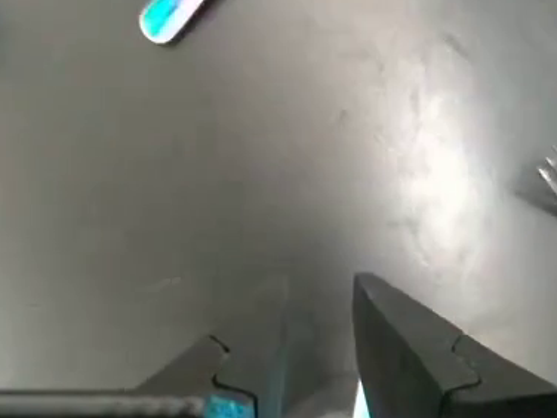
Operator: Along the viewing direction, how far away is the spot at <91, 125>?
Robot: I'd estimate 0.23 m.
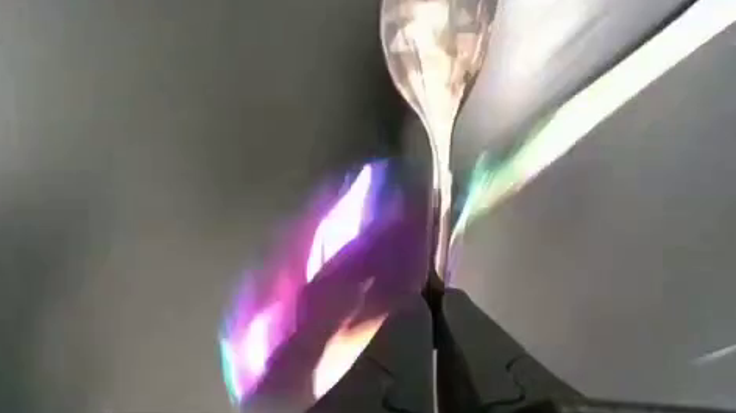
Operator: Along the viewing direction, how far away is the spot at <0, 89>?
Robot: I'd estimate 0.13 m.
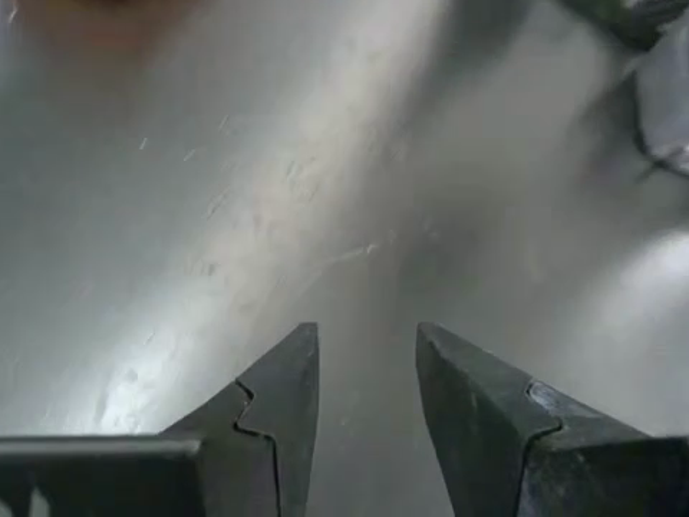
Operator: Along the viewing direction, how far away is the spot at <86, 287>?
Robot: I'd estimate 0.23 m.
